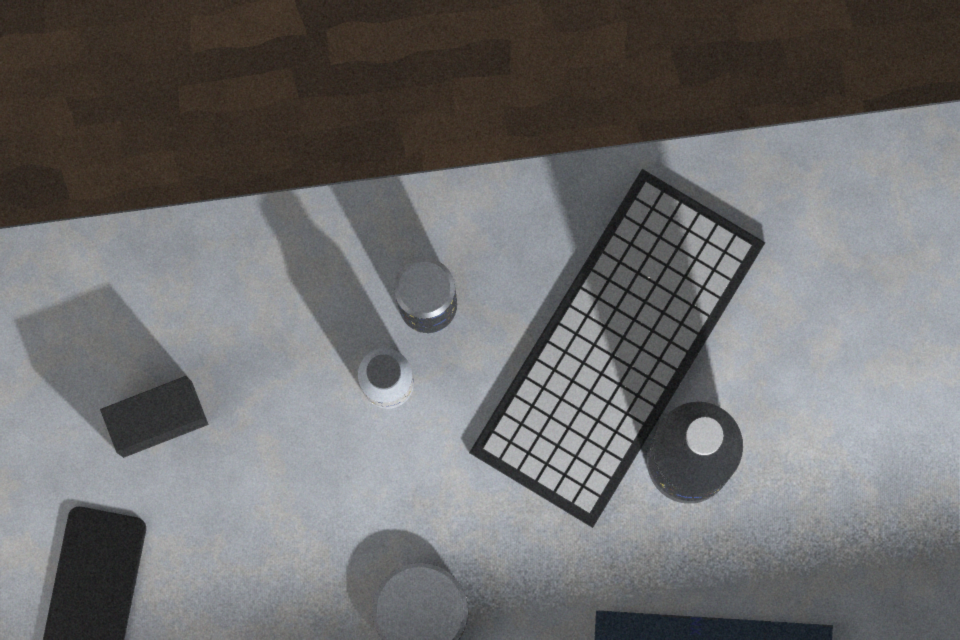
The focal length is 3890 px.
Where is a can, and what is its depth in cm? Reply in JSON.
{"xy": [426, 295], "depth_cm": 338.6}
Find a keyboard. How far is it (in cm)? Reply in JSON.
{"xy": [617, 348], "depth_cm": 350.0}
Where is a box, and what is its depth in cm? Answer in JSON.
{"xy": [154, 416], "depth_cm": 344.7}
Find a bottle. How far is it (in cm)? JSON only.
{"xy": [694, 452], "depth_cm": 322.7}
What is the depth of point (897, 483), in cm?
349.8
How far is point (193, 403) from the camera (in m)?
3.448
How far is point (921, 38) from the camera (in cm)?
445.6
